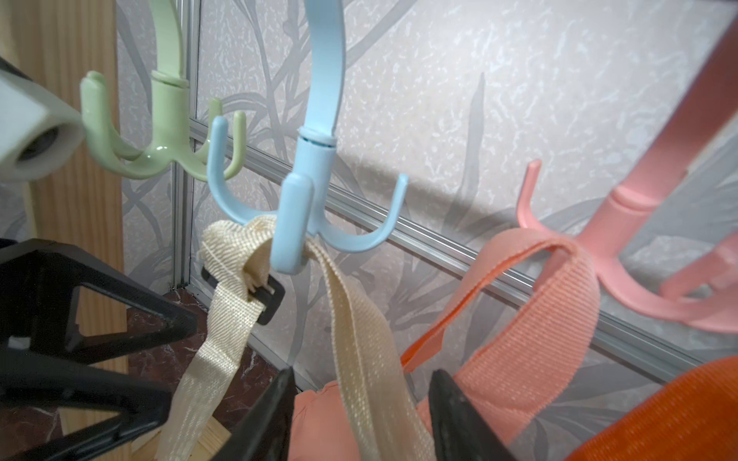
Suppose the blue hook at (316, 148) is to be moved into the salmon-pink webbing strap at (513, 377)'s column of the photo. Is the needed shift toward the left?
no
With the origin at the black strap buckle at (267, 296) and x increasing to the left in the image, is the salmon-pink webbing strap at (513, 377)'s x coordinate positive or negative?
negative
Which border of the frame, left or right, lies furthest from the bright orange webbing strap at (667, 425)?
left
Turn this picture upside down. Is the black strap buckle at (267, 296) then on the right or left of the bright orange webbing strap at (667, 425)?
right
